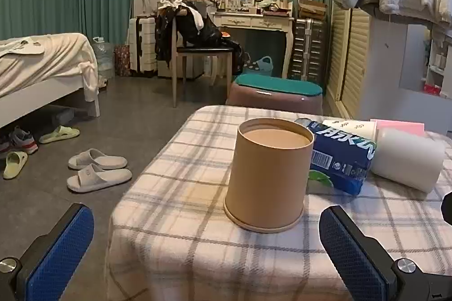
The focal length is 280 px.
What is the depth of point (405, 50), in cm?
106.8
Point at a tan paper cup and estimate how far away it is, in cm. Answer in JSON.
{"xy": [268, 176], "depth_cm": 23.2}
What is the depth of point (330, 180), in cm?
30.1
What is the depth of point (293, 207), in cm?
24.8
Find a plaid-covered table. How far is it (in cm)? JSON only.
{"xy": [216, 252], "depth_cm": 22.6}
